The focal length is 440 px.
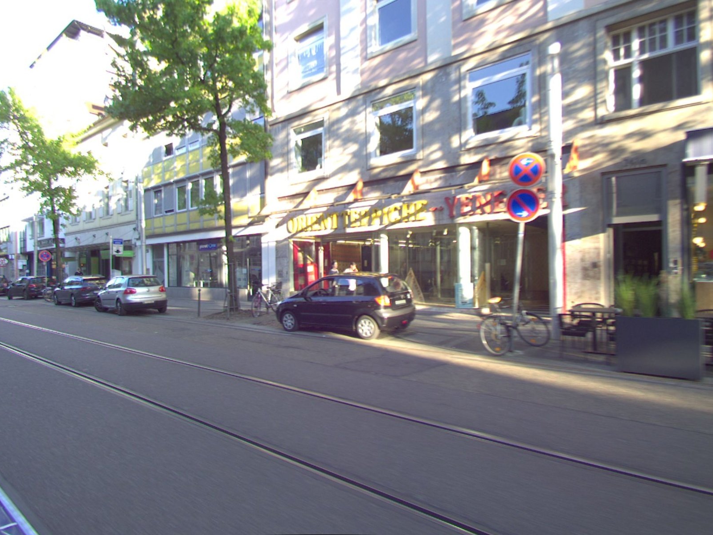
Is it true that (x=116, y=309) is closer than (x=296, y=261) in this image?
Yes

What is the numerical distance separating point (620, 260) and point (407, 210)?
20.1ft

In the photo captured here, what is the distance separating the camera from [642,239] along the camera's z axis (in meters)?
17.6

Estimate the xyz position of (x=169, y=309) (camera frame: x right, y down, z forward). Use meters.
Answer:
(-7.97, 1.75, 18.41)

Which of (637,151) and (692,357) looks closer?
(692,357)

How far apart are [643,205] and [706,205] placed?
136 cm

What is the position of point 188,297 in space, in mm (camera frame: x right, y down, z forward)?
(-9104, 1560, 23442)

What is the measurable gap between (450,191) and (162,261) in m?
19.9

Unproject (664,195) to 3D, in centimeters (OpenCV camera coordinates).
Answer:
(715, -164, 1093)

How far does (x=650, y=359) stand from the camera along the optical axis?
21.9 ft

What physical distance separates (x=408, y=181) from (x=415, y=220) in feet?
4.33

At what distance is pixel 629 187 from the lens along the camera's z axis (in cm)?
1134

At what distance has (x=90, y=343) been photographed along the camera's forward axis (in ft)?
30.4

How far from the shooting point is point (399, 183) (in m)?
15.2

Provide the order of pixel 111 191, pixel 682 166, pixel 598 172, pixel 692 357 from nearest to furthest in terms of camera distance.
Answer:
pixel 692 357, pixel 682 166, pixel 598 172, pixel 111 191

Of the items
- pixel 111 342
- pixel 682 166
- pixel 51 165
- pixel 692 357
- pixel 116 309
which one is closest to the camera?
pixel 692 357

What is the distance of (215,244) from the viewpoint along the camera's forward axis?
22064mm

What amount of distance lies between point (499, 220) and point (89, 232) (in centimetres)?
2989

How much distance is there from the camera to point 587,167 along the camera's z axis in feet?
38.7

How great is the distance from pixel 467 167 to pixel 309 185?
21.6ft

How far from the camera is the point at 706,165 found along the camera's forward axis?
9373 millimetres

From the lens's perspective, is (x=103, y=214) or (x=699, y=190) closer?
(x=699, y=190)

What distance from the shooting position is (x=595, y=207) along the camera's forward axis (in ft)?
38.3
